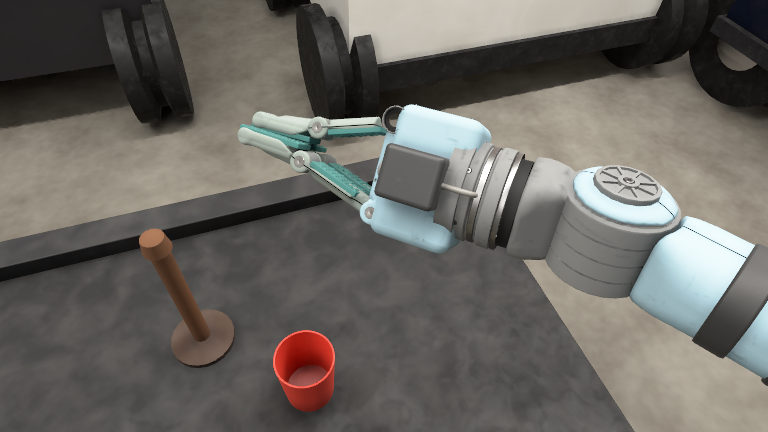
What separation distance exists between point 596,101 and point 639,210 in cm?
257.7

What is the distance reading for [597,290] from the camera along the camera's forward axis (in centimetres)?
28.3

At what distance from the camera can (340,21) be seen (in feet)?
6.696

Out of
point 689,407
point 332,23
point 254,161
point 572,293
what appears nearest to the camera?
point 689,407

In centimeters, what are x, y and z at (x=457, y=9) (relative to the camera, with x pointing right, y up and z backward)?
(30.1, 84.4, -205.0)

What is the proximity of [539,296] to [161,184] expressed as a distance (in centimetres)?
181.8

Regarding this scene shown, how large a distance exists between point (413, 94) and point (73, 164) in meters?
1.594

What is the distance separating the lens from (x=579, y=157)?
2297 millimetres

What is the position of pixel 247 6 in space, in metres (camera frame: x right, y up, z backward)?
(-0.841, 1.291, -3.089)

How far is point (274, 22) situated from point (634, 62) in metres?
2.032

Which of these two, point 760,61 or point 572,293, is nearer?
point 572,293

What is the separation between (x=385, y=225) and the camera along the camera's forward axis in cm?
31.2

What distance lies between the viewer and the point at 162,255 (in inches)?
19.69

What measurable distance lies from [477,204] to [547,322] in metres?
0.469

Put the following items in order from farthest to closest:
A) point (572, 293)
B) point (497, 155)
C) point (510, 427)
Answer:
1. point (572, 293)
2. point (510, 427)
3. point (497, 155)

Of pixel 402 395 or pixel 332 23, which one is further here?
pixel 332 23

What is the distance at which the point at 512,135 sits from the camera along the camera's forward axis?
2.382 m

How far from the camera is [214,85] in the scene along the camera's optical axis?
255.8 cm

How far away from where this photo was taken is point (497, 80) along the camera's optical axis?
2.669 m

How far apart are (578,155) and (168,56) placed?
181.7 cm

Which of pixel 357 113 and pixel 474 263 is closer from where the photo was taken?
pixel 474 263

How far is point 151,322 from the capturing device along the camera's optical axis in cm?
67.5

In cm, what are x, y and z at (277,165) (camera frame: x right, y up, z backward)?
(-46.7, 22.1, -219.8)
